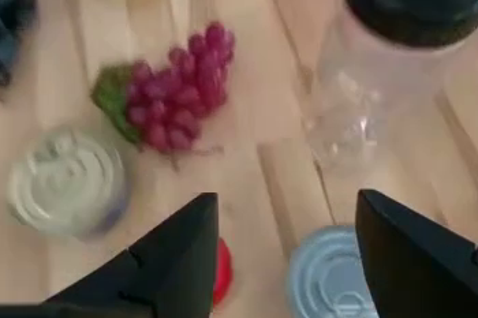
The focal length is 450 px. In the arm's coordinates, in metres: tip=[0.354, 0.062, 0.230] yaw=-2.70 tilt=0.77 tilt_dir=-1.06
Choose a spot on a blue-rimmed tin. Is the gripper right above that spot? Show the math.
Blue-rimmed tin: pixel (332, 295)
Going straight down, the gripper lands at: (290, 289)
Offset right in the picture ~ 0.028 m
Offset up in the picture ~ -0.004 m
Picture right, in the arm's axes = (cos(yaw), sin(yaw)) = (cos(-2.70), sin(-2.70)) = (-0.904, -0.427)
Picture up, in the arm's axes = (-sin(yaw), cos(yaw)) = (0.427, -0.904)
Move = offset right * picture right + offset up * picture up = 0.028 * (-0.904, -0.427) + (-0.004) * (0.427, -0.904) = (-0.027, -0.008) m
New position = tip + move = (0.354, 0.062) + (-0.027, -0.008) = (0.327, 0.054) m
Length of the move = sqrt((-0.027)**2 + (-0.008)**2) = 0.028 m
Lined up (within 0.02 m)? 0.028 >= 0.02, so no
